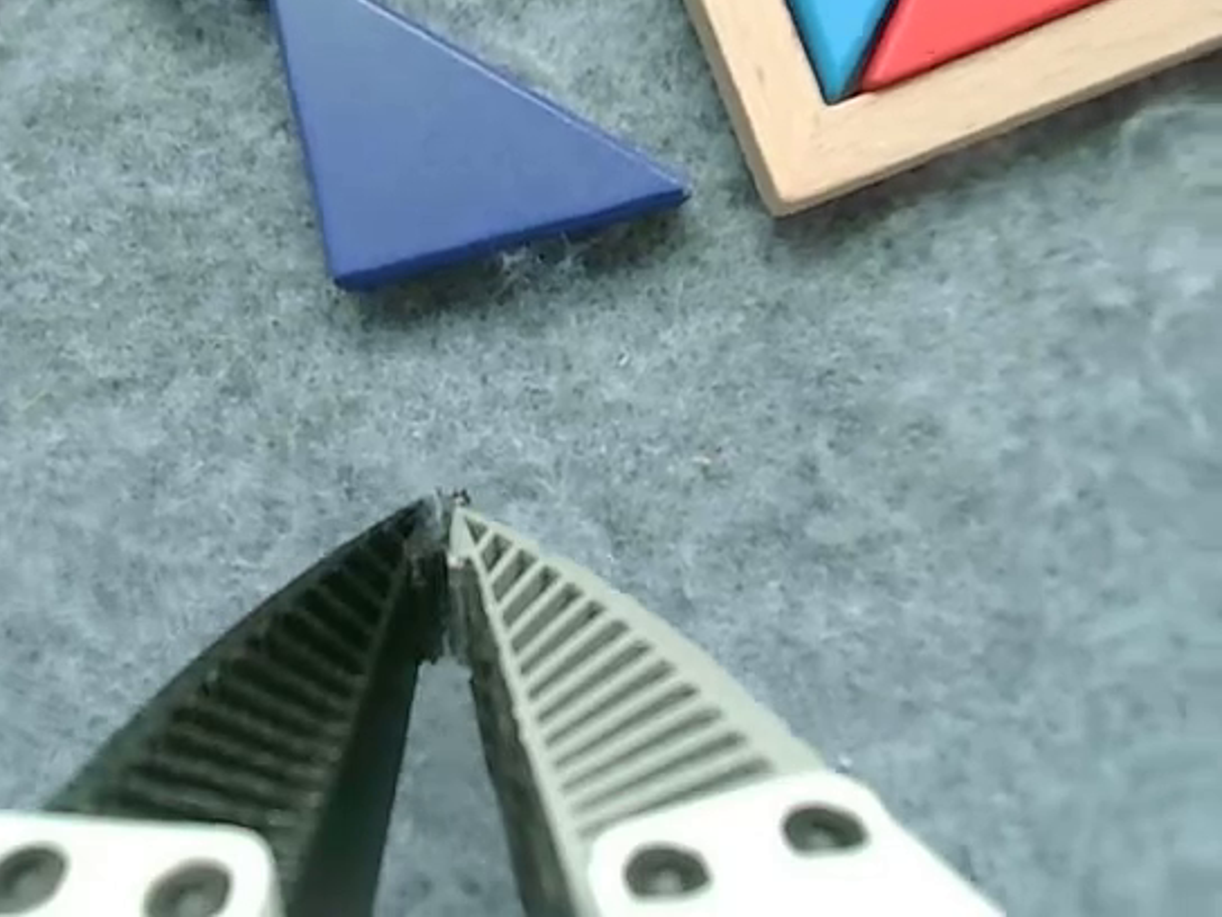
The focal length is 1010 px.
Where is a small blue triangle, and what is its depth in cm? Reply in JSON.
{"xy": [441, 165], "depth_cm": 13.0}
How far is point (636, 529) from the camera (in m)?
0.135
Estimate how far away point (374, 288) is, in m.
0.140
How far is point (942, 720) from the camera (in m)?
0.130
